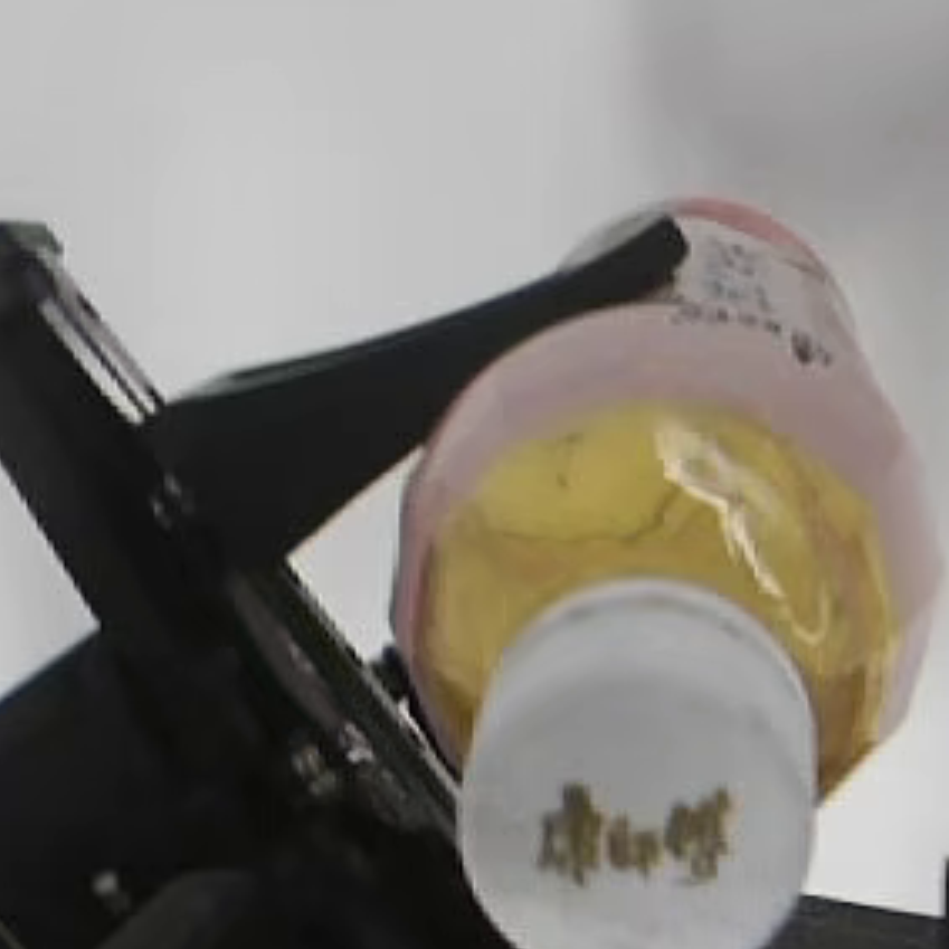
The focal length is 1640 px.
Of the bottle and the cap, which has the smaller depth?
The cap.
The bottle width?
About 58mm.
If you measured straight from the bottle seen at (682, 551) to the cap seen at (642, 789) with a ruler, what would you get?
About 30mm.
